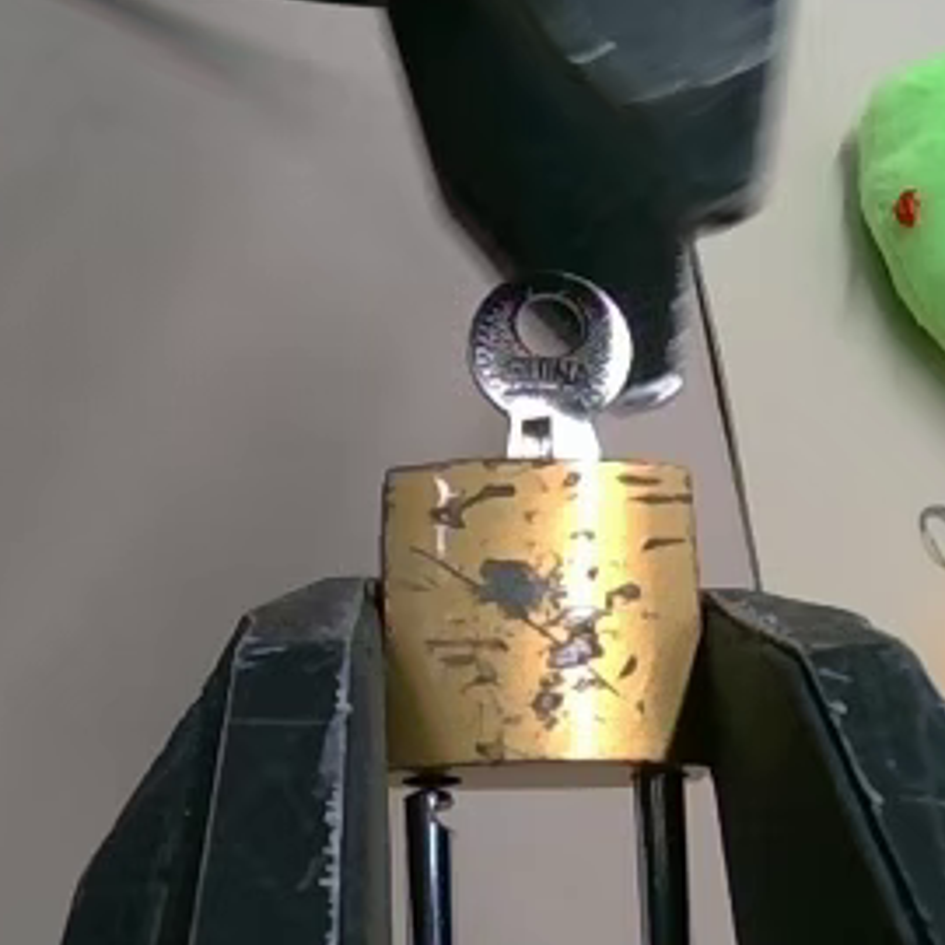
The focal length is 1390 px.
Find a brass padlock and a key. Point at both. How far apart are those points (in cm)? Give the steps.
Brass padlock: pixel (540, 565), depth ≈ 10.0 cm
Key: pixel (547, 337), depth ≈ 11.5 cm
Offset in the image plane ≈ 1.9 cm
Depth offset = 11.5 - 10.0 = 1.5 cm
Straight-line distance = sqrt(offset in the image plane^2 + depth offset^2) = sqrt(1.9^2 + 1.5^2) = 2.4 cm
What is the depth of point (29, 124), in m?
0.250
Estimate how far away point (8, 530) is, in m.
0.219
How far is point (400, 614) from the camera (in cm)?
10.2
